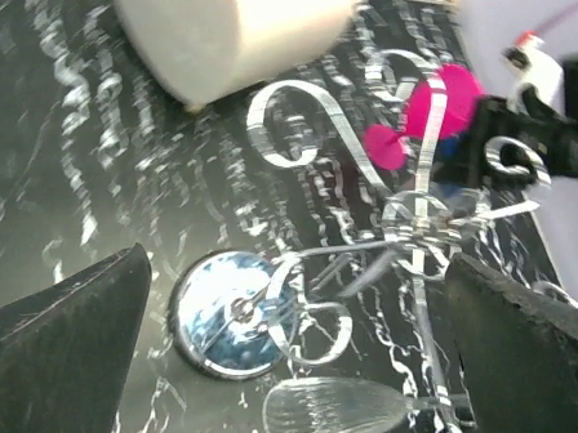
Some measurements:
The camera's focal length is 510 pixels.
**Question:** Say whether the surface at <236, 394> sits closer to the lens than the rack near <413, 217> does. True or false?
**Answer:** false

